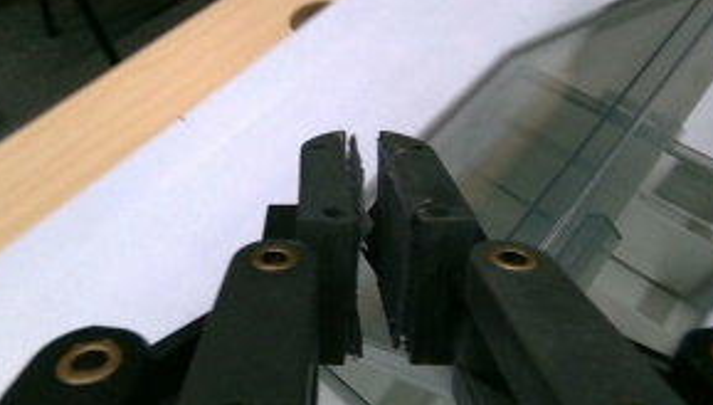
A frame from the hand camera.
> What is the distance between the camera and point (203, 171), in centimeters?
31.3
> depth from camera for point (87, 344)
(in centimeters)
6.0
> quick check: point (181, 272) or point (109, 164) closer to cam?
point (181, 272)
> how far away is point (366, 109) from the camera in this shot
(in centimeters)
33.8
> In the actual world, point (109, 164) is how far from point (87, 344), in centimeters?
31.4
> Point (620, 297) vs point (381, 109), which is nearer the lens?
point (620, 297)
